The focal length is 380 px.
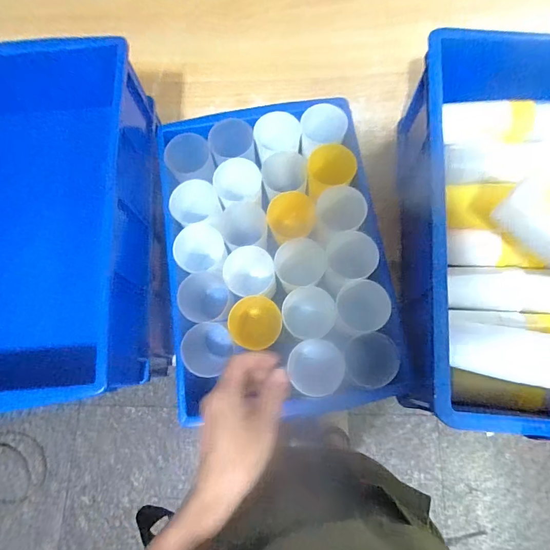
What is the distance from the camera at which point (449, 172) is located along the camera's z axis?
0.49 meters

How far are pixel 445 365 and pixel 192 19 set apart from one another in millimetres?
710

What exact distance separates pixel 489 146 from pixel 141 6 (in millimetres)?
660

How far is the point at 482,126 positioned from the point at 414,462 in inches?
41.72

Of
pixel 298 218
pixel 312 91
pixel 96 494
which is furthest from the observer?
pixel 96 494

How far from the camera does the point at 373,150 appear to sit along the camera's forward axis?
61.2cm

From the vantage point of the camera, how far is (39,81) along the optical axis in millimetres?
483

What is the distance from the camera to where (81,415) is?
1.23m

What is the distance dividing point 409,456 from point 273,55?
3.878ft

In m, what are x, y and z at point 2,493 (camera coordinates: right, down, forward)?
(-0.845, 0.678, 1.166)

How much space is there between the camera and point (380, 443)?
123.8cm

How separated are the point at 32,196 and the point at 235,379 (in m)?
0.38

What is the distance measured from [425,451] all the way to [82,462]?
1092 mm

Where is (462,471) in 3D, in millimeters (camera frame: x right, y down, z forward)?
(584, 615, 1175)

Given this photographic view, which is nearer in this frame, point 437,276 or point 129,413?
point 437,276

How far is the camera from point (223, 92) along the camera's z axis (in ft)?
2.16

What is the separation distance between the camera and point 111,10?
0.70 m

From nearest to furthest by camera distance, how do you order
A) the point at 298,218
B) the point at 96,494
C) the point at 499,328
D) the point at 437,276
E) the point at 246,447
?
the point at 246,447
the point at 437,276
the point at 499,328
the point at 298,218
the point at 96,494

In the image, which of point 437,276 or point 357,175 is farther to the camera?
point 357,175

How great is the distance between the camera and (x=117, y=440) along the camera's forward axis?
120.5cm

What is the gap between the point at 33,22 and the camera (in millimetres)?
686

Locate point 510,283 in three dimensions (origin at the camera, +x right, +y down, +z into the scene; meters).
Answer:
(0.313, 0.011, 0.499)

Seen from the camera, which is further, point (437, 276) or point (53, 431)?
point (53, 431)
